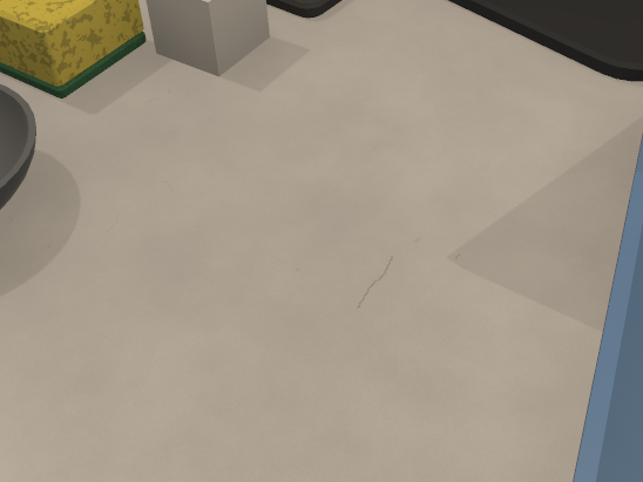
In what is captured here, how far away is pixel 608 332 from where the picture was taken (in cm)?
26.3

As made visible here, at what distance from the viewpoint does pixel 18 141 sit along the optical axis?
1.423 ft

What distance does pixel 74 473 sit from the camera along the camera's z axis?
32.9 cm

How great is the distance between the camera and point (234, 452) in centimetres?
33.1

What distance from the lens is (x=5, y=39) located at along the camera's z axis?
48.0 centimetres

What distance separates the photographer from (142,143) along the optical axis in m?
0.455

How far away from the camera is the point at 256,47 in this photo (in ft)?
1.665

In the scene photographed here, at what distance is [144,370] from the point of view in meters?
0.359

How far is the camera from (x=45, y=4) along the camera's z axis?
0.472m
